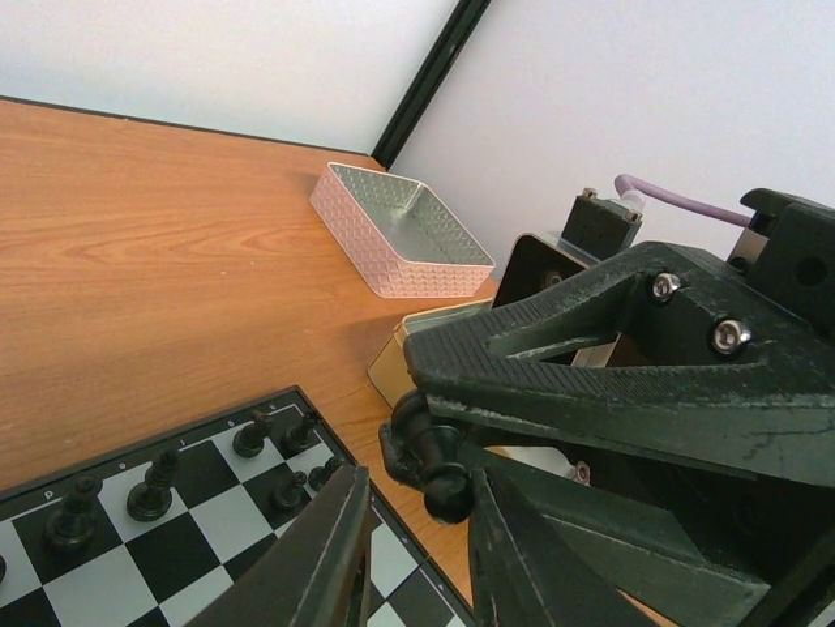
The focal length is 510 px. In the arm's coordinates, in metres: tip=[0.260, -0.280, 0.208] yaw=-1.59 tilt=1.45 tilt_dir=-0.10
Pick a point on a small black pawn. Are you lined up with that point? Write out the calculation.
Small black pawn: pixel (149, 499)
Where the gripper would land if lowered straight down: (420, 501)
Error right in the picture ≈ -0.046 m
Error up in the picture ≈ 0.089 m
Picture right, in the arm's axes = (cos(yaw), sin(yaw)) = (cos(-1.59), sin(-1.59)) = (-0.019, -1.000)
Picture up, in the arm's axes = (-sin(yaw), cos(yaw)) = (1.000, -0.019)
Move = error right · picture right + error up · picture up = -0.046 · (-0.019, -1.000) + 0.089 · (1.000, -0.019) = (0.090, 0.044) m
Target = tip + move = (0.260, -0.280) + (0.090, 0.044) = (0.350, -0.236) m
Length of the move = √(0.090² + 0.044²) = 0.100 m
Lined up (within 0.02 m)? 0.100 ≥ 0.02, so no
